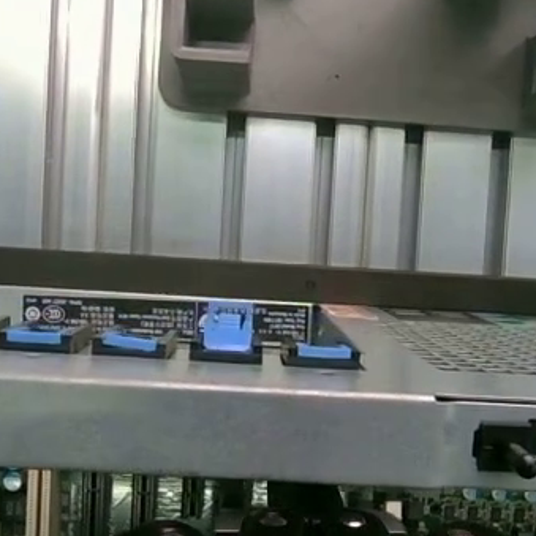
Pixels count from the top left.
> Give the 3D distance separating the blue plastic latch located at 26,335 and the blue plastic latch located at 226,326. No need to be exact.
Approx. 4cm
